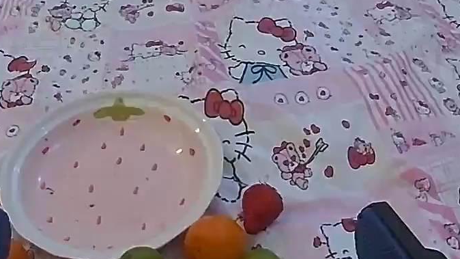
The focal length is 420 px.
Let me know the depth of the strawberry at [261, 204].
That's 30.0 cm.
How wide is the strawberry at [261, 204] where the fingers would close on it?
Probably around 3.2 cm.
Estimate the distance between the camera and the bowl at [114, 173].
Around 38.0 cm.
